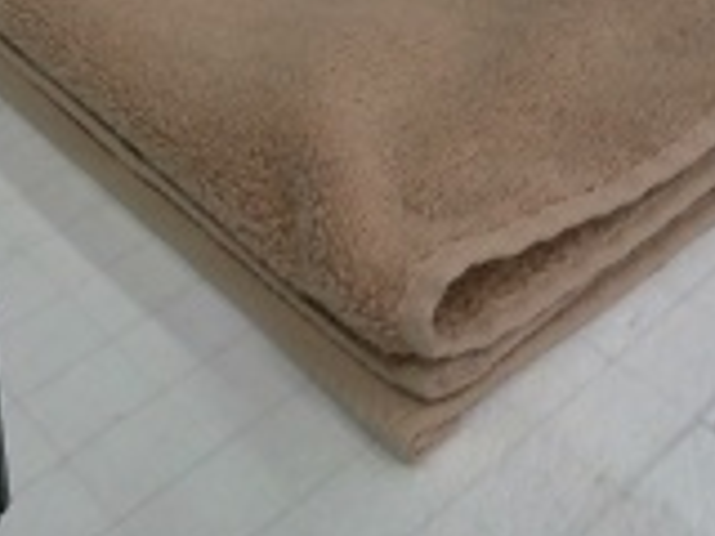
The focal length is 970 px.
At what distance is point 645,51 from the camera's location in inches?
8.88

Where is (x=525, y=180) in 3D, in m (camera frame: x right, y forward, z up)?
(0.033, 0.200, 0.017)

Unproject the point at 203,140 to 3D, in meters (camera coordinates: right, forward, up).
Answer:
(-0.033, 0.207, 0.027)

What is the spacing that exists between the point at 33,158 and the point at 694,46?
0.164 meters

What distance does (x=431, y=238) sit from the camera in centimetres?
18.1

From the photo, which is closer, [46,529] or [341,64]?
[46,529]

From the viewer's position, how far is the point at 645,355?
20.0 centimetres

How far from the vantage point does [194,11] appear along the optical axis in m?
0.246

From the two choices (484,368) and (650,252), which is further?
(650,252)

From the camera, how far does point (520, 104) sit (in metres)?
0.214

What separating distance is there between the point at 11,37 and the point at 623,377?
18.5cm

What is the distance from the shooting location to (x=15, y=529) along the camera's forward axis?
0.174m

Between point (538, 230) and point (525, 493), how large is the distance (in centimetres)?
4.9

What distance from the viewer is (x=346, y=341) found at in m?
0.191

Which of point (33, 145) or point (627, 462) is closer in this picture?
point (627, 462)

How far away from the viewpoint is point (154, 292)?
0.709 feet

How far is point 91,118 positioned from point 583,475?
0.147m

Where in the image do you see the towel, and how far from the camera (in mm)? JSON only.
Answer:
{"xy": [404, 46], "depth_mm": 230}
